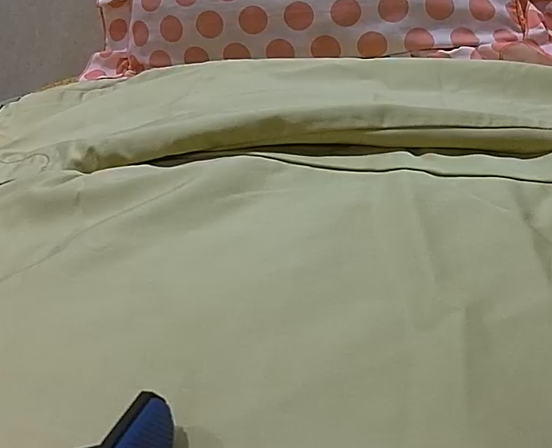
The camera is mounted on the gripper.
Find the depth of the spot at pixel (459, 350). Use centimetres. That's 12.2 cm.
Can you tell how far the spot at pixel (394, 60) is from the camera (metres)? Its depth is about 0.330 m.
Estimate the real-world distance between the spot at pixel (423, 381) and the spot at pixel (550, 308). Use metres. About 0.048 m apart.
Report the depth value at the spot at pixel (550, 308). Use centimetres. The spot at pixel (550, 308) sits about 12.7 cm away.
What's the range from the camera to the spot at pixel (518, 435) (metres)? It's about 0.095 m away.
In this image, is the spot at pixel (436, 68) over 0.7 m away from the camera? no
